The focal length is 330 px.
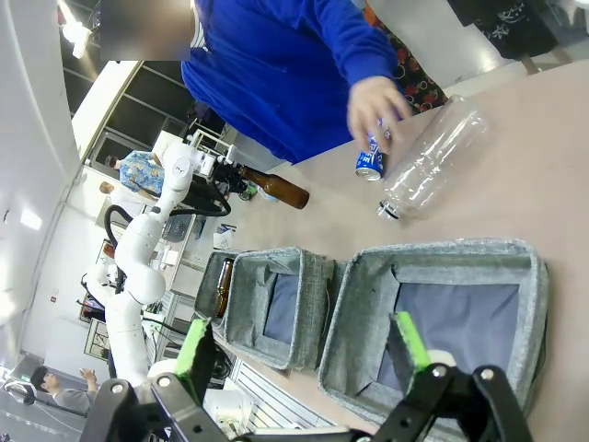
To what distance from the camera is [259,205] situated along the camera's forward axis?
1124mm

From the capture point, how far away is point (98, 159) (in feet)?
17.167

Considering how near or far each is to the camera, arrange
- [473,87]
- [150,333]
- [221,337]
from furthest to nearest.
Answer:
[150,333], [473,87], [221,337]

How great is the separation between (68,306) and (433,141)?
251.64 inches

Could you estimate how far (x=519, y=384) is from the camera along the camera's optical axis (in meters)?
0.230

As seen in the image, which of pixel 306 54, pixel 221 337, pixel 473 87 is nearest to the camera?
pixel 306 54

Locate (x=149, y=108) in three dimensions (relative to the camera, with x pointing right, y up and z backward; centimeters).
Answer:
(-270.1, 220.7, -548.6)

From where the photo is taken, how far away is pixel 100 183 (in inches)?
202.88

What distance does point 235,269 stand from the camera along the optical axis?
31.11 inches

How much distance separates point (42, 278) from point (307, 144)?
19.981ft

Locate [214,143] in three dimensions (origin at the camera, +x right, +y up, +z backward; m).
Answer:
(-1.341, 1.405, -5.331)

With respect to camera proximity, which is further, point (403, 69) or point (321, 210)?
point (403, 69)

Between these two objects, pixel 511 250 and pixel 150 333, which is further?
pixel 150 333

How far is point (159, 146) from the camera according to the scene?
4632 mm

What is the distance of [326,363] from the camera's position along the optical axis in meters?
0.452

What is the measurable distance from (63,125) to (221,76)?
442.4cm

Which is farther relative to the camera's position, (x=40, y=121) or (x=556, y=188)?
(x=40, y=121)

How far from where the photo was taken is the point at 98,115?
16.359 feet

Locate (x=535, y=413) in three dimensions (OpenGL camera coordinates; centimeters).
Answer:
(26.4, -20.6, -25.2)

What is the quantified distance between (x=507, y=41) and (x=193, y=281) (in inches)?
127.24

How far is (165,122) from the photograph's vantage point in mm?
5630

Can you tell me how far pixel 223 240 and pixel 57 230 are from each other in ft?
12.569

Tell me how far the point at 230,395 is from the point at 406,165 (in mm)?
887
